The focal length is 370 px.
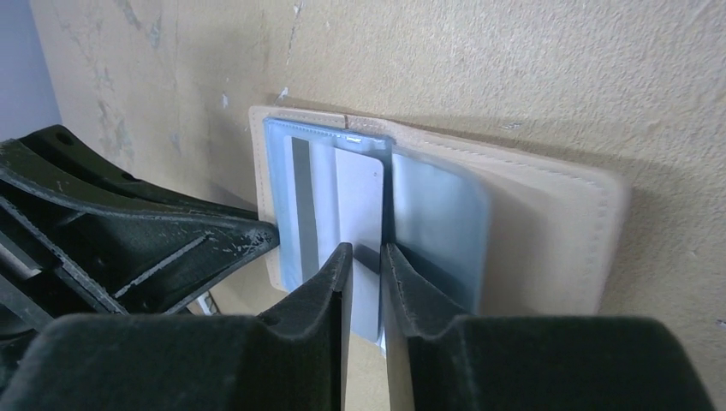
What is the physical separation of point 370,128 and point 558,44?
0.226 feet

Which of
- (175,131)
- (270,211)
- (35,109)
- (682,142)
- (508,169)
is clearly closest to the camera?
(682,142)

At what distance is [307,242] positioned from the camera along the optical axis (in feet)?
0.587

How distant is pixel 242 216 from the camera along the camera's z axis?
0.192 m

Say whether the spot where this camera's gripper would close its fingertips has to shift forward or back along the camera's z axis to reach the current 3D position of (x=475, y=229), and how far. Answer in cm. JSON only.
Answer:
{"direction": "back", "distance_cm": 2.8}

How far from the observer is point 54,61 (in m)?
0.422

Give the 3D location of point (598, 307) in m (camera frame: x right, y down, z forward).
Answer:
(0.066, 0.028, 0.106)

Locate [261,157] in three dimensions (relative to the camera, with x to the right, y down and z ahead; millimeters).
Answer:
(-57, -28, 194)

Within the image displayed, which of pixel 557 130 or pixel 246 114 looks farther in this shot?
pixel 246 114

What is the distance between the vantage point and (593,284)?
0.342 ft

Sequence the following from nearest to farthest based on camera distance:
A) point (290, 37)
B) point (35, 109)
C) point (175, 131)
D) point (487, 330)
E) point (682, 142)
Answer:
point (487, 330) → point (682, 142) → point (290, 37) → point (175, 131) → point (35, 109)

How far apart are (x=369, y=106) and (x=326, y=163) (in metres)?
0.029

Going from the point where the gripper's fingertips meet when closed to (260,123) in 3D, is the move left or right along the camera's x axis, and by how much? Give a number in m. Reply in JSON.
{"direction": "left", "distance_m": 0.054}

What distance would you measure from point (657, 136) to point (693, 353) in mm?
58

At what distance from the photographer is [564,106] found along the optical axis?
99 millimetres

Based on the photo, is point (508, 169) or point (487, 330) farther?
point (508, 169)

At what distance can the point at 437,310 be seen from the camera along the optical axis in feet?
0.265

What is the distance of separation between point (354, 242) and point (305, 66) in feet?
0.256

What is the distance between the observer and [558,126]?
10.1 cm

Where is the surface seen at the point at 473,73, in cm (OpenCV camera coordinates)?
(3.1, -4.2, 11.2)

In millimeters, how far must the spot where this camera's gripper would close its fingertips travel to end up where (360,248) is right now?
7

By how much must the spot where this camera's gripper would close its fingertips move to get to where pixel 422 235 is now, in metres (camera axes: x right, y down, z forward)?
(0.021, -0.007, -0.014)

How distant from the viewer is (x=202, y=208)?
0.610 ft

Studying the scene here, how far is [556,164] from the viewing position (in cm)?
10.2

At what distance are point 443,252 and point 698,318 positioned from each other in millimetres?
70

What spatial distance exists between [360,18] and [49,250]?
0.526 feet

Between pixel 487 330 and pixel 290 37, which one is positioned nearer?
pixel 487 330
